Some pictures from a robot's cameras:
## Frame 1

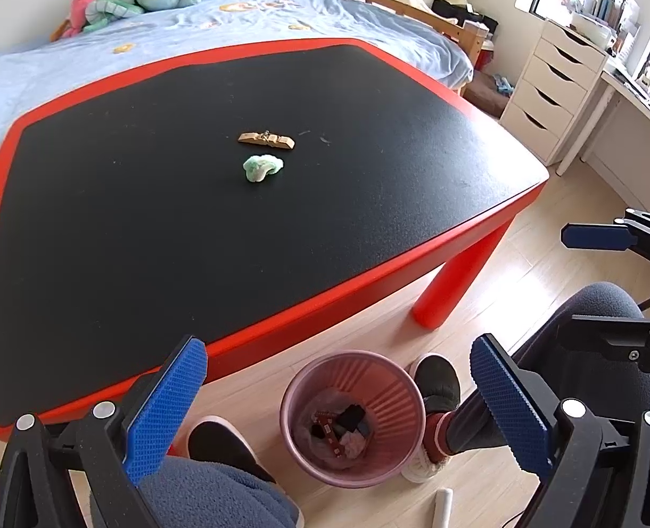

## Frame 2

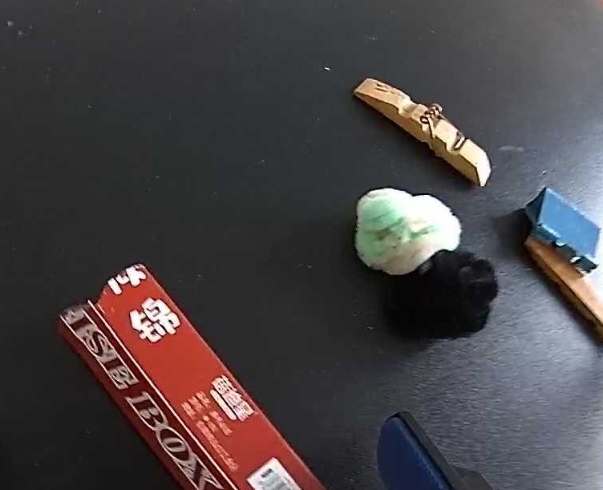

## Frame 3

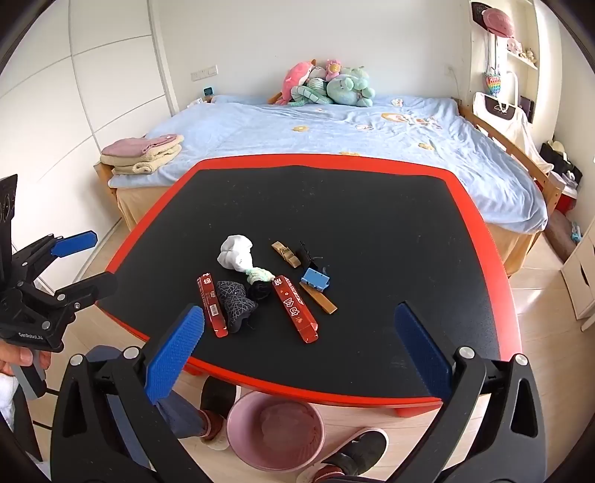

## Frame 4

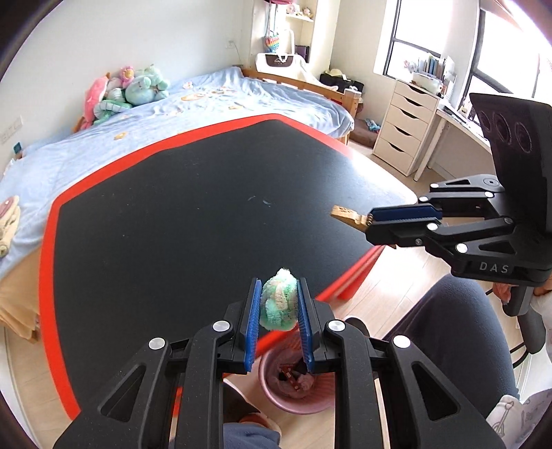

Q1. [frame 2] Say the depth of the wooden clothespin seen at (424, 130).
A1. The depth of the wooden clothespin seen at (424, 130) is 17.5 centimetres.

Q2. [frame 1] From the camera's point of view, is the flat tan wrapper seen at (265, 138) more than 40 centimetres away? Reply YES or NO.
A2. NO

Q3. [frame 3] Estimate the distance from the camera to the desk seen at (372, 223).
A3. The desk seen at (372, 223) has a depth from the camera of 36.2 centimetres.

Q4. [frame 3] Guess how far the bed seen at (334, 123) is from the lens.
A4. The bed seen at (334, 123) sits 92.7 centimetres from the camera.

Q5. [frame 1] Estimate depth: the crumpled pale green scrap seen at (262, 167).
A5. From where the picture was taken, the crumpled pale green scrap seen at (262, 167) is about 27.4 centimetres away.

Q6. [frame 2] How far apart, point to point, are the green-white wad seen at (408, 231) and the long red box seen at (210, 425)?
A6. The vector from the green-white wad seen at (408, 231) to the long red box seen at (210, 425) has a length of 7.4 centimetres.

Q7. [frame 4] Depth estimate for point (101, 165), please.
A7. Relative to the camera, point (101, 165) sits at a depth of 49.1 centimetres.

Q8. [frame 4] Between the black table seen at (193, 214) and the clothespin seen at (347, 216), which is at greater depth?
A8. As for the black table seen at (193, 214) and the clothespin seen at (347, 216), the farther away is the black table.

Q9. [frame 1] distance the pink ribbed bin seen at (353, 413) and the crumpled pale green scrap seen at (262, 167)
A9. Going straight from the pink ribbed bin seen at (353, 413) to the crumpled pale green scrap seen at (262, 167) covers 49.6 centimetres.

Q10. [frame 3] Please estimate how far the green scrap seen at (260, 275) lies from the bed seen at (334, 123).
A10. As the crow flies, the green scrap seen at (260, 275) to the bed seen at (334, 123) is 88.2 centimetres.

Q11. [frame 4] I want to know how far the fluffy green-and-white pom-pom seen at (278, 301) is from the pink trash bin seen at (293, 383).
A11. Going straight from the fluffy green-and-white pom-pom seen at (278, 301) to the pink trash bin seen at (293, 383) covers 57.1 centimetres.

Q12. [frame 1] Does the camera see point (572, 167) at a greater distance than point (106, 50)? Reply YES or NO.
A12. YES

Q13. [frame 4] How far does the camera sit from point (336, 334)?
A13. From the look of it, point (336, 334) is 7.1 centimetres from the camera.

